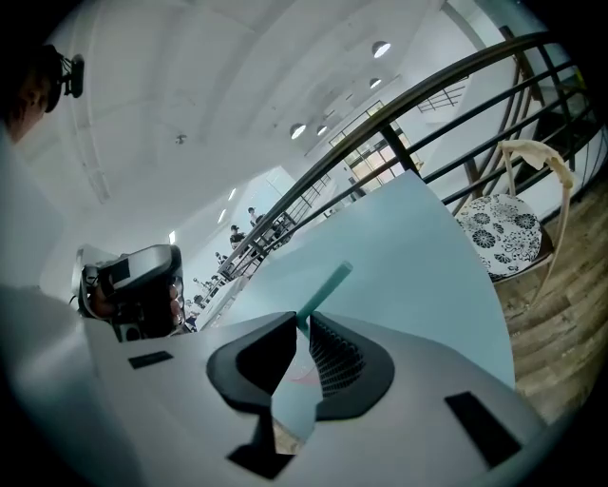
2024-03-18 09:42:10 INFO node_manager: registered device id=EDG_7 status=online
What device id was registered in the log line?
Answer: EDG_7
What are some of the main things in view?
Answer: A gripper, a stick-like object, a table, a chair, a railing, ceiling lights and people
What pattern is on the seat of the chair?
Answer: The seat has a dark floral pattern on a white background.
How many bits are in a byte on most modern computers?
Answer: Eight
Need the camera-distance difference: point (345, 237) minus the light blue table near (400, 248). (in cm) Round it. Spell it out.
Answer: Twenty-three centimetres
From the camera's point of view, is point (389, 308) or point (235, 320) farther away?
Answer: Point (235, 320)
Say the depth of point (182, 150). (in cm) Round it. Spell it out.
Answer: Two hundred thirty-four centimetres
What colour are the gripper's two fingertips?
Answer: Black
